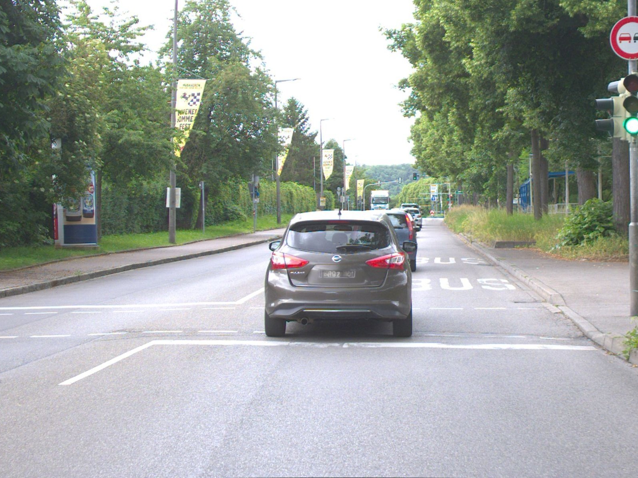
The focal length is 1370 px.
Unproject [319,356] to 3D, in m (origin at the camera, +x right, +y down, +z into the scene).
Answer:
(0.01, 1.24, 14.48)

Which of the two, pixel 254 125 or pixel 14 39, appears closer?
pixel 14 39

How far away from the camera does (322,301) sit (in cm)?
1526

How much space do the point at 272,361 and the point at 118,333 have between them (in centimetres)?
376

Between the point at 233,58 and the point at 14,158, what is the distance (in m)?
40.4

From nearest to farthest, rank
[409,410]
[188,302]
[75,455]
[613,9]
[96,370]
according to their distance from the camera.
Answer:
1. [75,455]
2. [409,410]
3. [96,370]
4. [188,302]
5. [613,9]

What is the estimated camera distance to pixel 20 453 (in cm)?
885

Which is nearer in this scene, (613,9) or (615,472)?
(615,472)

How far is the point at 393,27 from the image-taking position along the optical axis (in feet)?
161

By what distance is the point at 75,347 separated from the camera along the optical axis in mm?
15706

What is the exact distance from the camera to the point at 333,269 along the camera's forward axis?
15396mm

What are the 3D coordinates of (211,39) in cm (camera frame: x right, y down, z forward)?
(-595, -1094, 7546)

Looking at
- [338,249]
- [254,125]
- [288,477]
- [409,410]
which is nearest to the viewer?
[288,477]

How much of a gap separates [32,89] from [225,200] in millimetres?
49042

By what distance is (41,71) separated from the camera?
30.5m

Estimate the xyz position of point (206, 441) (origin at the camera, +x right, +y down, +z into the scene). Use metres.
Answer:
(-0.76, 1.37, 9.26)

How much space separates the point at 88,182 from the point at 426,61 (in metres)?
14.0

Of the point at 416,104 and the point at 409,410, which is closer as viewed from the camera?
the point at 409,410

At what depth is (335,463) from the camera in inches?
335

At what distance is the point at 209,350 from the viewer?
14.9m

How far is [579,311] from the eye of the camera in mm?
19978

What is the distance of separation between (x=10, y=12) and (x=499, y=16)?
447 inches

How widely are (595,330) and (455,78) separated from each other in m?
27.1
